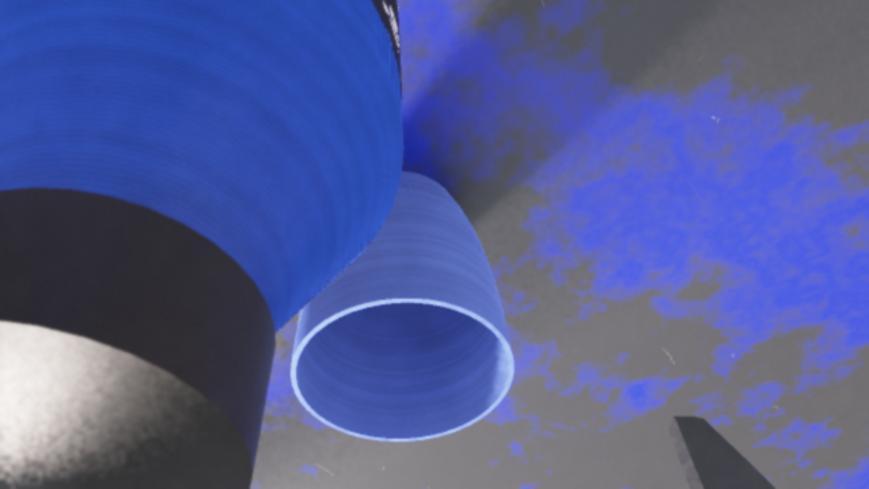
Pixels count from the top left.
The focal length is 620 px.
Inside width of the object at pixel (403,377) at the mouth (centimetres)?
5.4

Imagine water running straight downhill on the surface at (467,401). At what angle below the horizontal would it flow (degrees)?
90

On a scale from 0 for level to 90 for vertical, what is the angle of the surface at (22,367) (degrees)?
0

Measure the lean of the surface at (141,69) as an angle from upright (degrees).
27

